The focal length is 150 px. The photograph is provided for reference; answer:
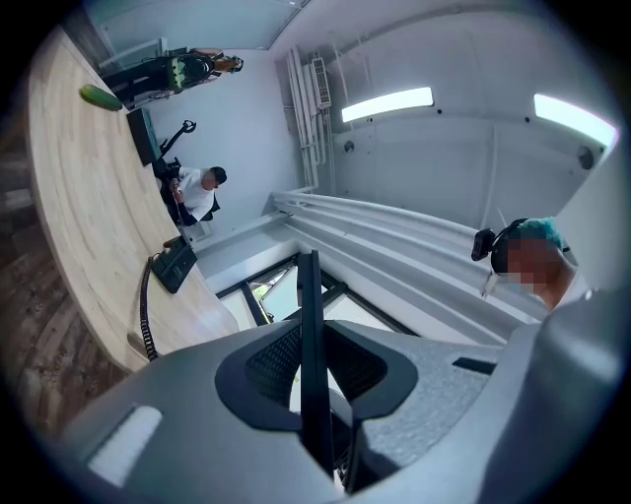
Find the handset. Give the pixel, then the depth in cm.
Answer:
(175, 264), 37.0 cm

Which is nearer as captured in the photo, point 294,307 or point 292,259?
point 294,307

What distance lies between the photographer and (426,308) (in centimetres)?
84.3

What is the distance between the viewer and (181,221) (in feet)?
3.552

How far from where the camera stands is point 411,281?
1.068 metres

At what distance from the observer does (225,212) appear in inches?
89.34

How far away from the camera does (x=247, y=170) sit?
223.9 centimetres

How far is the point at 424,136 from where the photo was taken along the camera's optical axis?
1.314 meters

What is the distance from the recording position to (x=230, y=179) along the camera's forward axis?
2.123 metres

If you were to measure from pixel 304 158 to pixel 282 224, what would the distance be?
4.250 ft

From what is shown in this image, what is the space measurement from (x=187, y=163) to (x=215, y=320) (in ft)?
7.803

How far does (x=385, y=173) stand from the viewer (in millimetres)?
1987

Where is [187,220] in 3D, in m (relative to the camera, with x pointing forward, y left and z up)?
(1.161, 1.203, 0.279)

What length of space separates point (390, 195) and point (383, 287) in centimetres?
164.6

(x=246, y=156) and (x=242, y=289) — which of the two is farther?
(x=246, y=156)

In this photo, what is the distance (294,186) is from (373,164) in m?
1.548

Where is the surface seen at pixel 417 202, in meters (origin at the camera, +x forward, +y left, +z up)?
(1.780, -1.441, 0.668)

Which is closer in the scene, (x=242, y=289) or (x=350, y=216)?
(x=350, y=216)
